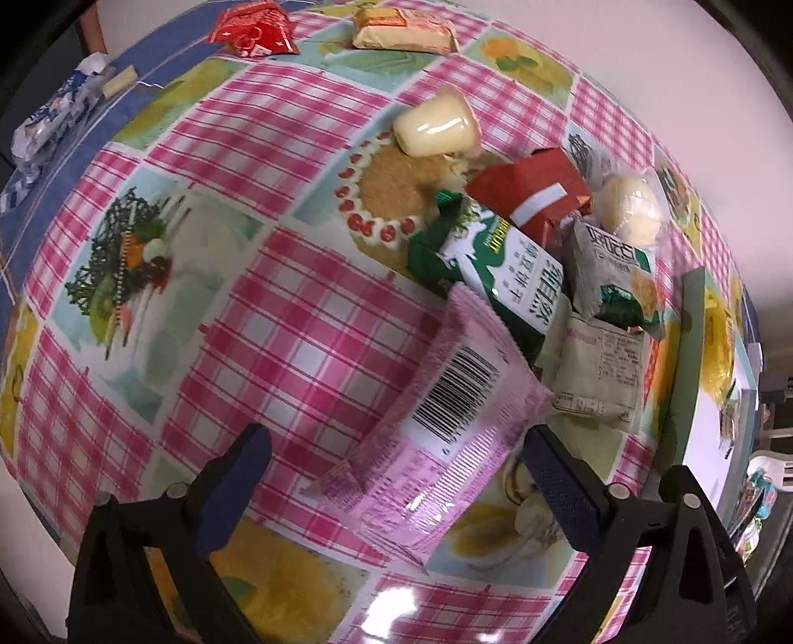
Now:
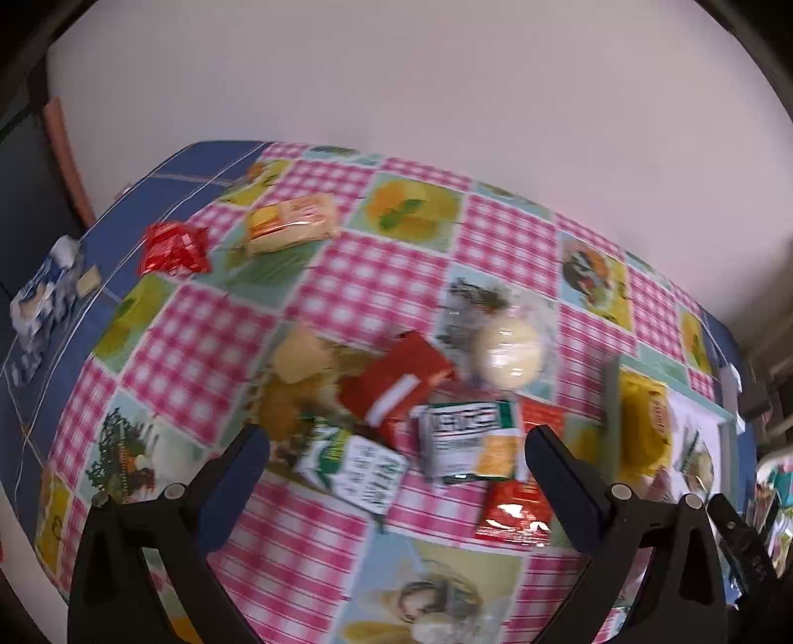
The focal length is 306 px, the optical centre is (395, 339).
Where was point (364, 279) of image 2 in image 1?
[487, 97]
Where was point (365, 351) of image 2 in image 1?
[495, 155]
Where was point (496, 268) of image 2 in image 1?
[606, 143]
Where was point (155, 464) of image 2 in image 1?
[176, 250]
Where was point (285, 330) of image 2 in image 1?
[401, 110]
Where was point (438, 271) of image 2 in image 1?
[558, 120]
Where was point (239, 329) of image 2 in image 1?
[337, 101]
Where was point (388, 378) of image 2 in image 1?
[540, 178]
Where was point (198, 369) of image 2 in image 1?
[273, 133]
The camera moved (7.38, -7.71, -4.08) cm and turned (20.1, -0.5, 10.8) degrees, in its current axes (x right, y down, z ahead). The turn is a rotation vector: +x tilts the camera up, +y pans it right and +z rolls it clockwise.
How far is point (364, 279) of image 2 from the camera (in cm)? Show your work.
Same point in image 1: (487, 97)
Lens distortion: too large to triangulate
Depth by eye ≈ 27.8 cm
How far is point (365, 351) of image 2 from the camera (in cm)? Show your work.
Same point in image 1: (495, 155)
Lens distortion: too large to triangulate
Depth by eye ≈ 24.1 cm
